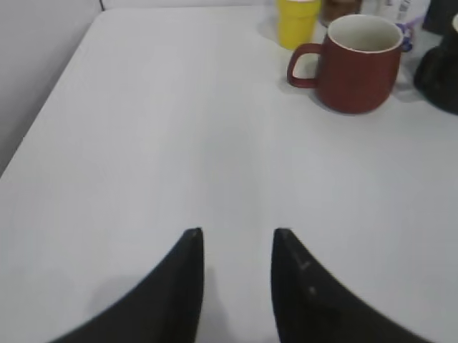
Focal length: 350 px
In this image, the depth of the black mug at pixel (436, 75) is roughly 38.5 cm.
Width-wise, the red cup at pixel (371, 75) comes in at 10.5 cm.
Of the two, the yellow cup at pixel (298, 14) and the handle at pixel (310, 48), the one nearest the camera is the handle.
